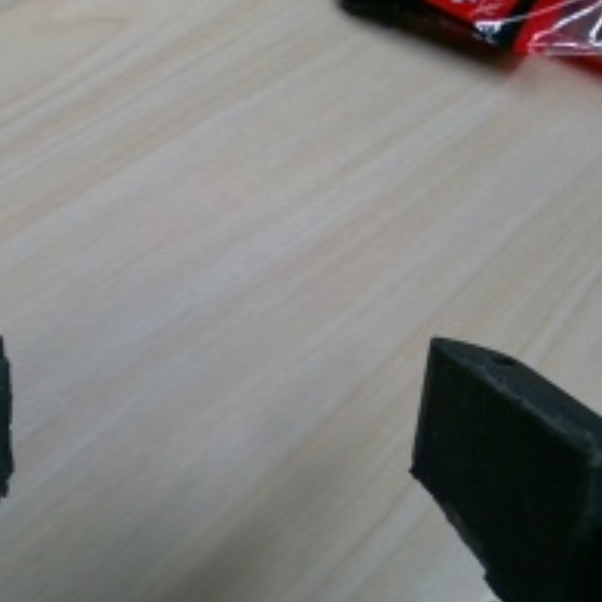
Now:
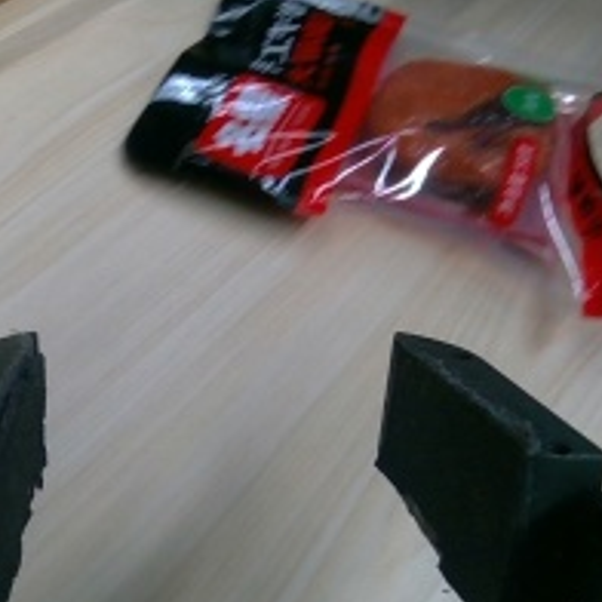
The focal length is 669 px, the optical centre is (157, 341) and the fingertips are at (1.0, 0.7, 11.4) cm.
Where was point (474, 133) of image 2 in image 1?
out of view
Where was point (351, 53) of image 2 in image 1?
out of view
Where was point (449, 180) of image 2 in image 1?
out of view
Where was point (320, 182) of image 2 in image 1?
[537, 29]
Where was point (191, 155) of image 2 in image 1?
out of view
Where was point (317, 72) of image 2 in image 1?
out of view
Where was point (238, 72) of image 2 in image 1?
out of view
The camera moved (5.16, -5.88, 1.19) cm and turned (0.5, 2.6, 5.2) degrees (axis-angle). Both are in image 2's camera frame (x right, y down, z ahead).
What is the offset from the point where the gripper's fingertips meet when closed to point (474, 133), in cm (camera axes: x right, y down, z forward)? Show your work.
Same point in image 1: out of view, so can't triangulate
Depth: about 20.3 cm
Right of the camera = (x - centre x) * depth / focal length = (474 - 157) * 20.3 / 669 = 9.6 cm
Down from the camera = (y - centre y) * depth / focal length = (133 - 341) * 20.3 / 669 = -6.3 cm
Offset = (right, down, depth) - fingertips = (9.6, -6.3, 20.3) - (1.0, 0.7, 11.4) = (8.6, -7.0, 8.9) cm
Is that point where the fingertips would close? no
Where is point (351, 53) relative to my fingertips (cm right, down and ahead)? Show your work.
Same point in image 1: out of view, so can't triangulate
Depth: about 23.3 cm
Right of the camera = (x - centre x) * depth / focal length = (351 - 157) * 23.3 / 669 = 6.8 cm
Down from the camera = (y - centre y) * depth / focal length = (53 - 341) * 23.3 / 669 = -10.0 cm
Offset = (right, down, depth) - fingertips = (6.8, -10.0, 23.3) - (1.0, 0.7, 11.4) = (5.8, -10.7, 11.9) cm
Is that point where the fingertips would close? no
